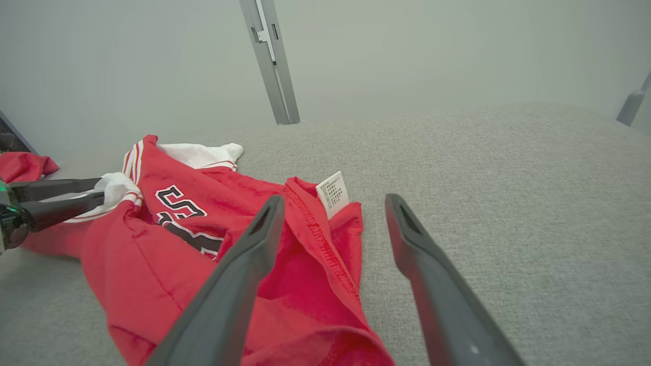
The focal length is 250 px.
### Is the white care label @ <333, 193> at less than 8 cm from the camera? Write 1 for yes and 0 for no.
0

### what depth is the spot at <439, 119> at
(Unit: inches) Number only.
14.7

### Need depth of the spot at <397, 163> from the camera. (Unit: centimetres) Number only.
28.3

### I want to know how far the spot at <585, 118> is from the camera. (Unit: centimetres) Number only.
32.6

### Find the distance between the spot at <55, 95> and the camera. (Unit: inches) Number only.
29.7

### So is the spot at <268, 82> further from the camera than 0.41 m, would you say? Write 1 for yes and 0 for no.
1

